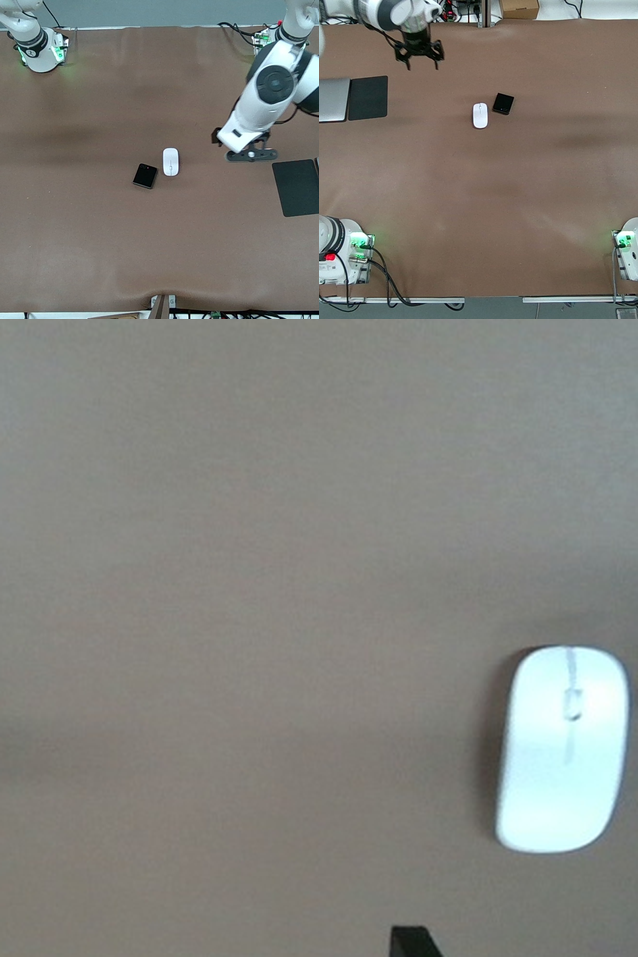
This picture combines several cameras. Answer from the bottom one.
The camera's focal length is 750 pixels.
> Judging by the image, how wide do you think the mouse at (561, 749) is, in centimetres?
6.0 cm.
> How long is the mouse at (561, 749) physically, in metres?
0.110 m.
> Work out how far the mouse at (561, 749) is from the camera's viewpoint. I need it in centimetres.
37.4 cm.
